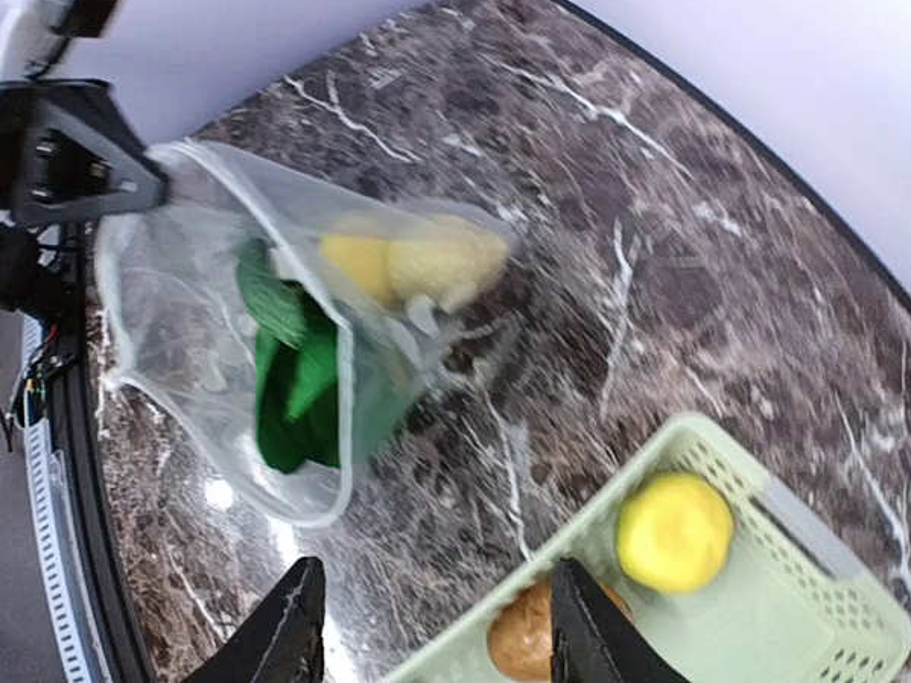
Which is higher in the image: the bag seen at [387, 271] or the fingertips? the bag seen at [387, 271]
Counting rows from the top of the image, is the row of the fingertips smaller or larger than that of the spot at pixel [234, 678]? smaller
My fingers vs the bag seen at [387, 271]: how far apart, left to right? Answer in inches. left by 1.4 in
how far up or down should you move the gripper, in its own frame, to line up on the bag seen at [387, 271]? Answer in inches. down by 1.6 in
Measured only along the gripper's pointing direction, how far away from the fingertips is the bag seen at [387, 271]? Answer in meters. 0.287 m
